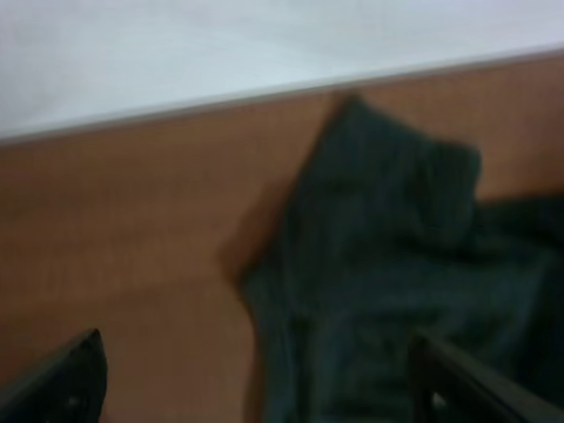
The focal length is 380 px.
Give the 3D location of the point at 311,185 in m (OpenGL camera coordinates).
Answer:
(0.025, 0.023, -0.336)

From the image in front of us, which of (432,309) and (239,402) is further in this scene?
(432,309)

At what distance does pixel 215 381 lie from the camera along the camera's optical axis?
29.5 centimetres

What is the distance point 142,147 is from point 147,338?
0.16 meters

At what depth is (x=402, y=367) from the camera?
12.53 inches

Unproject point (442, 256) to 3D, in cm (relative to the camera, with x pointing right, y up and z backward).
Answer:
(14.0, -4.0, -34.2)

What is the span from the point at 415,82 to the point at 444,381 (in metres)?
0.34

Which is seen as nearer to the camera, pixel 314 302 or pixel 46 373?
pixel 46 373

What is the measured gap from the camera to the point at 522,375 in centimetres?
33.2

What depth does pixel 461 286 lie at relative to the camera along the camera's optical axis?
1.114 feet

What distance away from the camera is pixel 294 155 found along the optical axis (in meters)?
0.34

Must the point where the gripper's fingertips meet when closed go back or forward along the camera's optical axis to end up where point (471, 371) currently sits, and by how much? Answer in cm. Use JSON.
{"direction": "back", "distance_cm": 2.4}

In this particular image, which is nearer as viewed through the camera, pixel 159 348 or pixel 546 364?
pixel 159 348

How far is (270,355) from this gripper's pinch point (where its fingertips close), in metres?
0.23

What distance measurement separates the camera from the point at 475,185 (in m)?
0.36

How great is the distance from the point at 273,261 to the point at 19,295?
7.98 inches

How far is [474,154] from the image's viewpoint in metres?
0.36

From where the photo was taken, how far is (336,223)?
33.3 centimetres

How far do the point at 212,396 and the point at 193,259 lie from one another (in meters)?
0.11

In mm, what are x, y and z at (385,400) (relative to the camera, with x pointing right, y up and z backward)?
(83, -152, -311)

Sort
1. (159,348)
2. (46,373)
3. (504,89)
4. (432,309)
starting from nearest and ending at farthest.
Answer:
1. (46,373)
2. (159,348)
3. (432,309)
4. (504,89)

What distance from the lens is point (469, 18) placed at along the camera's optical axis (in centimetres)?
36.0

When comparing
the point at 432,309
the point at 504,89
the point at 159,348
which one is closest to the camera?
the point at 159,348

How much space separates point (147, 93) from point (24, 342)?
0.22m

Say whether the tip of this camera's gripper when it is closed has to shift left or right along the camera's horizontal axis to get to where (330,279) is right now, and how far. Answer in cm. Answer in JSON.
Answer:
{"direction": "right", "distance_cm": 4.7}

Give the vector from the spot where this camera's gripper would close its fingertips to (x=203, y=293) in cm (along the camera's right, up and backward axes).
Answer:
(-5.7, -3.2, -21.1)

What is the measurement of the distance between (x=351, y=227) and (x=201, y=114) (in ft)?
0.54
